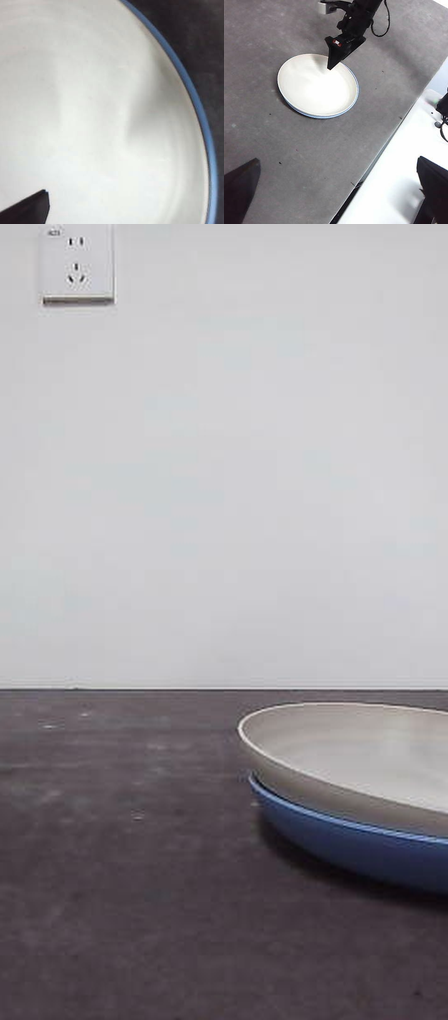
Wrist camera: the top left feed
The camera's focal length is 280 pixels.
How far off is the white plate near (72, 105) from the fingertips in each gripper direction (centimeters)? left: 5.1 cm, then up: 2.2 cm, then forward: 6.7 cm
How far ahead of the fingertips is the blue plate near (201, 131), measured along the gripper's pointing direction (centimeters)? ~2.7 cm
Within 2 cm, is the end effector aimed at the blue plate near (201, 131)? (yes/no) no
